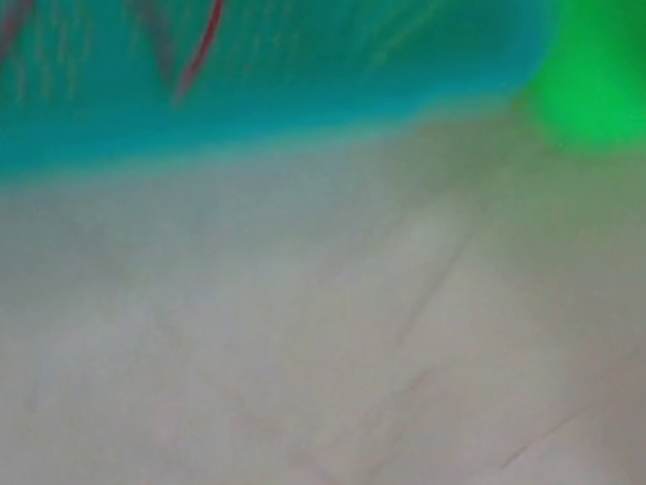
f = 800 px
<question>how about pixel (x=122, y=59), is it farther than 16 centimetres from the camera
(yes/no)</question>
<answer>Yes.</answer>
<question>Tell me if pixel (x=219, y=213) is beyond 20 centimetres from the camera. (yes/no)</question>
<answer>Yes.</answer>
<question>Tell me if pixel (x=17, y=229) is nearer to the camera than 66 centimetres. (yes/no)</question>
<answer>Yes.</answer>
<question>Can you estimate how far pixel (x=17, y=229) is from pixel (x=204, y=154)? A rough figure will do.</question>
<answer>8 centimetres.</answer>
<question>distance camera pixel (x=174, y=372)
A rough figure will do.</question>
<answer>31 centimetres.</answer>
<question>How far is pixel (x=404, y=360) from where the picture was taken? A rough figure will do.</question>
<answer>34 centimetres.</answer>
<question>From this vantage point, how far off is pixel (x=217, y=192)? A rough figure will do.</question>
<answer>33 centimetres.</answer>
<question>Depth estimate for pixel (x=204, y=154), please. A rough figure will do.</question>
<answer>34 centimetres.</answer>
